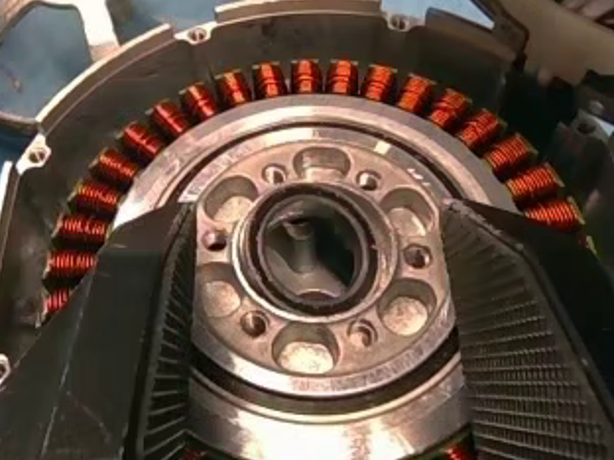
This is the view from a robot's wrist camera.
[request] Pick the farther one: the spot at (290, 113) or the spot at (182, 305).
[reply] I'd go with the spot at (290, 113).
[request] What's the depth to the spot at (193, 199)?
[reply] Approximately 0.114 m.
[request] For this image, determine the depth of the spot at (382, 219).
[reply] Estimated at 0.113 m.
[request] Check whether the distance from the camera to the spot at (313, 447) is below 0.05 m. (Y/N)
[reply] N
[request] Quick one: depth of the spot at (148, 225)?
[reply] Roughly 0.087 m from the viewpoint.
